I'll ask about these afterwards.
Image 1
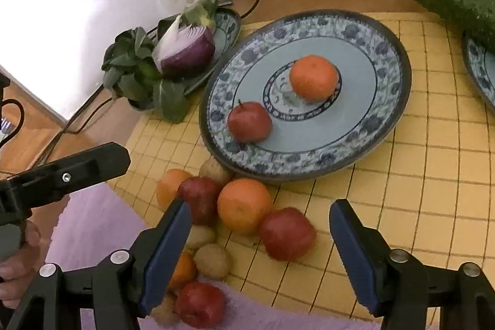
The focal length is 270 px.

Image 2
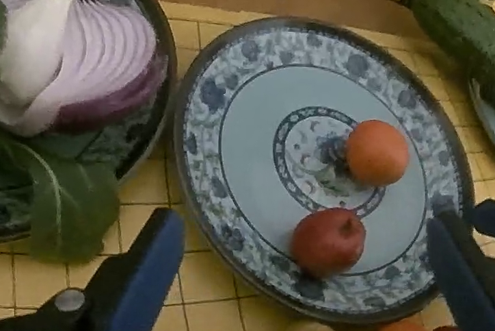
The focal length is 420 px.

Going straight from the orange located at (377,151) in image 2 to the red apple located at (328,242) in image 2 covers 0.06 metres.
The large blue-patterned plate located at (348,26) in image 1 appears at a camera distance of 0.22 metres.
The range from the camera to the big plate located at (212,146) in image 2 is 0.19 metres.
